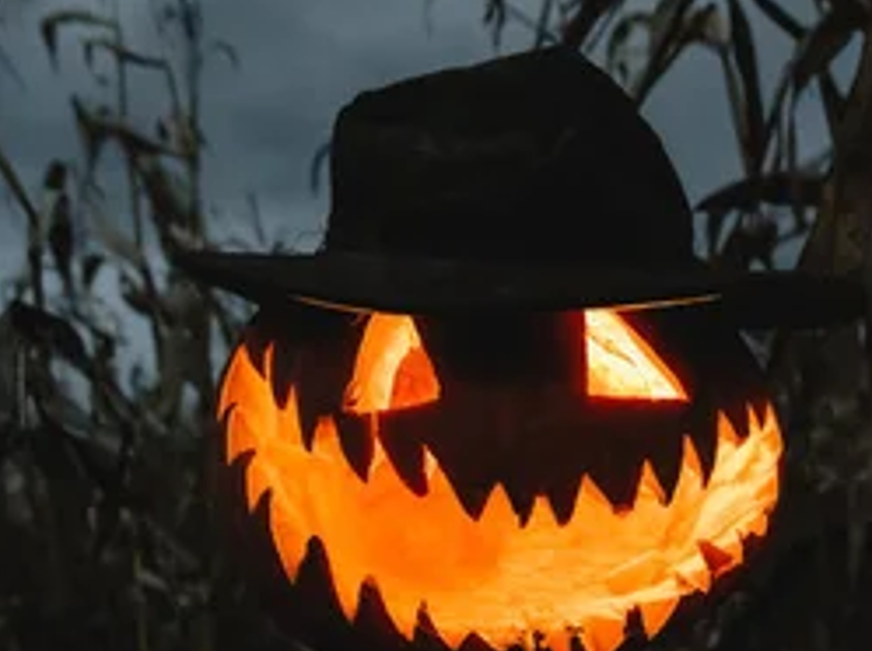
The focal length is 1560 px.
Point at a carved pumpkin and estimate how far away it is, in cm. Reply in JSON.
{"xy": [499, 474], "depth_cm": 77.2}
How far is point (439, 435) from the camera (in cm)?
77.7
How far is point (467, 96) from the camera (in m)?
0.81
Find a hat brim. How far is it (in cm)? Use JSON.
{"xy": [527, 285], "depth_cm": 71.8}
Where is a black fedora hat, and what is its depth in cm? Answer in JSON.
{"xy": [513, 211], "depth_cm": 78.0}
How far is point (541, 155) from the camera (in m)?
0.79
